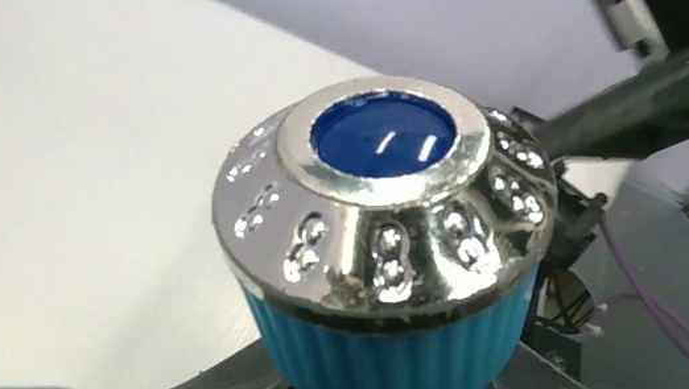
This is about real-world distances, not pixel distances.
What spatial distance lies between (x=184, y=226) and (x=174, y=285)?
0.07 m

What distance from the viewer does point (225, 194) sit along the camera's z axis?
7.6cm

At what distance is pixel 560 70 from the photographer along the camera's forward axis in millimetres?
739

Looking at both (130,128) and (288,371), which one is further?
(130,128)

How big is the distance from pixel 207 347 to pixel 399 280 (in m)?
0.44

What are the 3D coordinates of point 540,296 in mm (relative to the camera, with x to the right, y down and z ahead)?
(208, 108, 582)

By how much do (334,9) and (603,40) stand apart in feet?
1.18

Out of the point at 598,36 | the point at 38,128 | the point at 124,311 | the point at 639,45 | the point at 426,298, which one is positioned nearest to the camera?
the point at 426,298

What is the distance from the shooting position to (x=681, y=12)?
0.17m

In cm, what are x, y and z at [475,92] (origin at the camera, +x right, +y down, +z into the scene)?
(18.7, -14.4, 80.4)

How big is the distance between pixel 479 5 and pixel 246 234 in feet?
2.37

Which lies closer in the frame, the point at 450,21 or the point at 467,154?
the point at 467,154

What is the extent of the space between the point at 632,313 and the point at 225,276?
44.4cm

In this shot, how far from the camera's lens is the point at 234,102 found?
0.69m

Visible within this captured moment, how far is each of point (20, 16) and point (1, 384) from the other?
1.458 ft

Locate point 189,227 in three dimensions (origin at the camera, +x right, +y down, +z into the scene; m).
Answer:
(-0.141, 0.032, 0.554)

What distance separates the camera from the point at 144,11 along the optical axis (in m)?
0.76

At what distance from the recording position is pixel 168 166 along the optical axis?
0.60 m

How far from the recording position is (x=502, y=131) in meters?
0.07

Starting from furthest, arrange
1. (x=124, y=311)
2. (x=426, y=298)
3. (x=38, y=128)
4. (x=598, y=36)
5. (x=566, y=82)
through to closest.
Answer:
1. (x=566, y=82)
2. (x=598, y=36)
3. (x=38, y=128)
4. (x=124, y=311)
5. (x=426, y=298)

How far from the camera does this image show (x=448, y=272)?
62mm

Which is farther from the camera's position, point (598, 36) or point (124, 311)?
point (598, 36)

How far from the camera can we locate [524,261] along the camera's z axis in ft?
0.21
